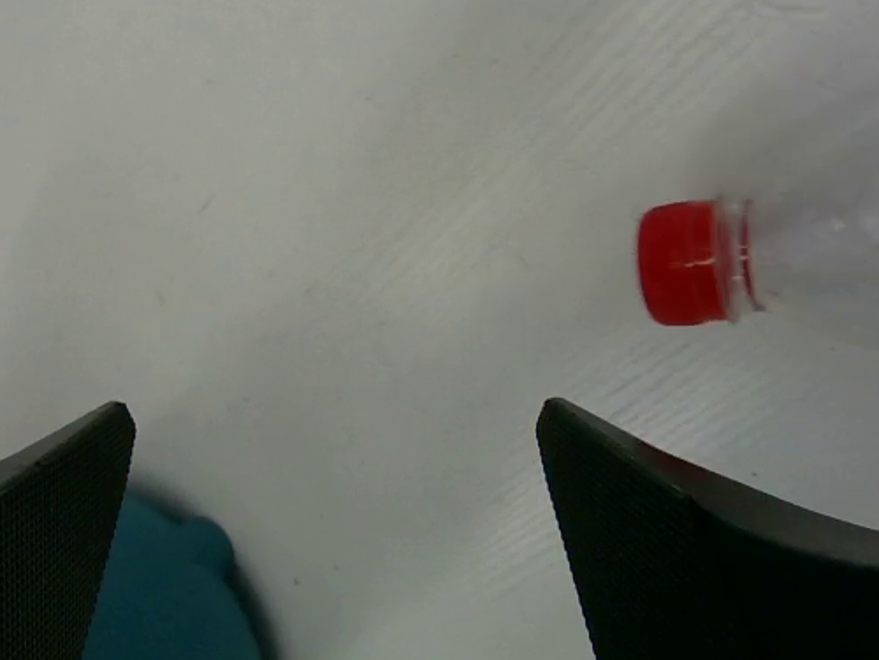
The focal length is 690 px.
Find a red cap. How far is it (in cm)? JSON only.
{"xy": [688, 263], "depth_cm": 16.6}
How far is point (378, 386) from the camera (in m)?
0.282
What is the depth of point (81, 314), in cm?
38.3
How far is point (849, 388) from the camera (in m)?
0.189
